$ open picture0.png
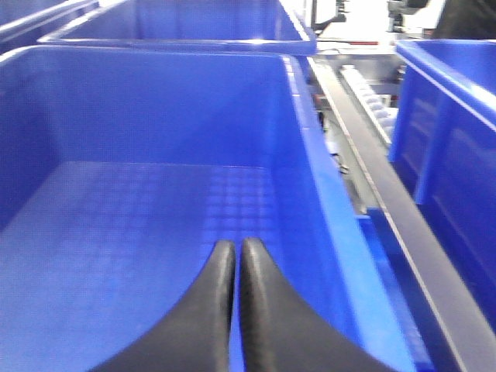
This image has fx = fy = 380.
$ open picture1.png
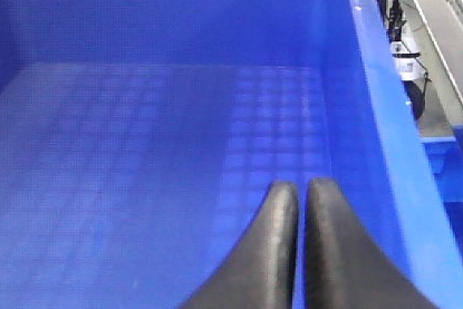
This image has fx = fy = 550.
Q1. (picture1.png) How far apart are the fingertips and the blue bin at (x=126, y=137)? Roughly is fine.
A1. 37 centimeters.

